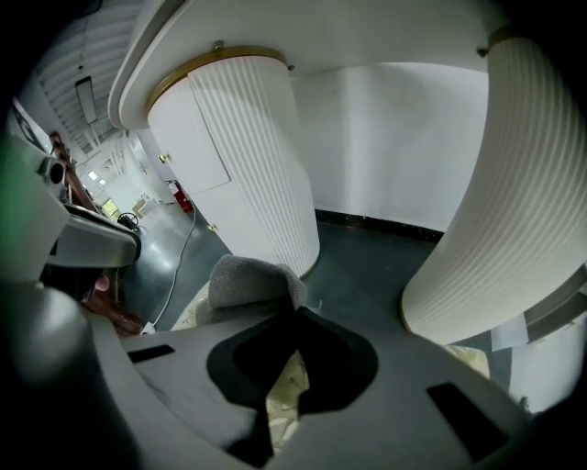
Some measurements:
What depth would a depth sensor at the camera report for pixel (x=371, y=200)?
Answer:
around 60.1 cm
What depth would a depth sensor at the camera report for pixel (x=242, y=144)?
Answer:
around 22.7 cm
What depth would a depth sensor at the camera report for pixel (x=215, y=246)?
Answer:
around 91.4 cm
